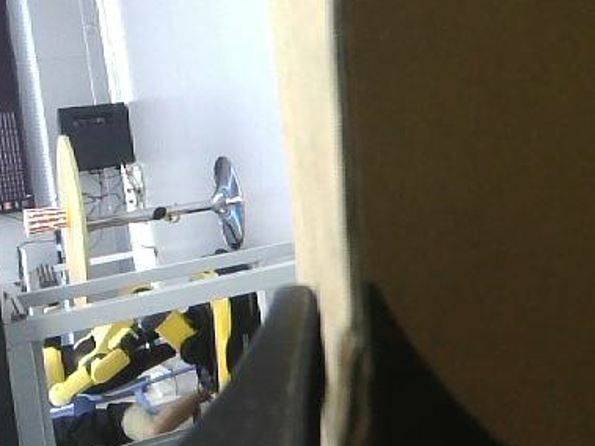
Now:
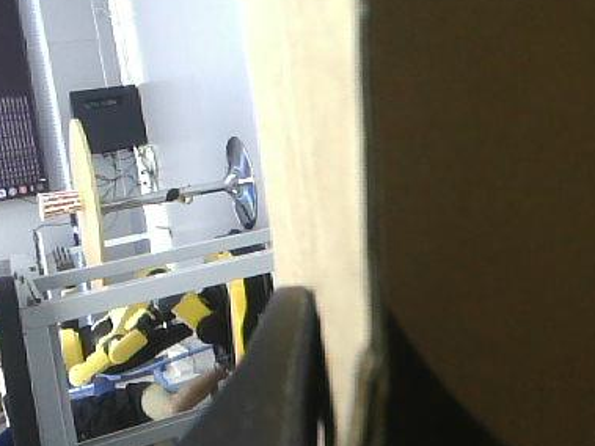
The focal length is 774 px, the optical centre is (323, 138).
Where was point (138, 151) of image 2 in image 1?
[126, 169]
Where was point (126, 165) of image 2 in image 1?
[112, 183]
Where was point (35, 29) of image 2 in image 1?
[24, 44]
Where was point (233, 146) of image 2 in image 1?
[221, 166]
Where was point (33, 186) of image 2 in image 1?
[18, 202]
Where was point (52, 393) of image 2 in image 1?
[34, 410]
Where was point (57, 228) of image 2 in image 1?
[41, 245]
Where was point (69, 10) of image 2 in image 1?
[60, 26]
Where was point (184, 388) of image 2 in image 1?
[166, 410]
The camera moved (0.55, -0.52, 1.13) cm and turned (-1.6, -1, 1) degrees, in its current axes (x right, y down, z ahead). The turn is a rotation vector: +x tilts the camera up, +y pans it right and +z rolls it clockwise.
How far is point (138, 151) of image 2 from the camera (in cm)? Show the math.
Match in image 1: (126, 169)
Lens distortion: small
With the camera's turn undone = (126, 169) rotated by (1.6, 1, -1) degrees = (141, 151)
Shift in x = 141 - 138 = 3 px, too small to triangulate
Depth by eye ≈ 492.3 cm
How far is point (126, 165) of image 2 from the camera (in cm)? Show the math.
Match in image 1: (112, 183)
Lens distortion: small
With the camera's turn undone = (112, 183) rotated by (1.6, 1, -1) degrees = (127, 165)
Shift in x = 127 - 126 = 1 px, too small to triangulate
Depth by eye ≈ 490.7 cm
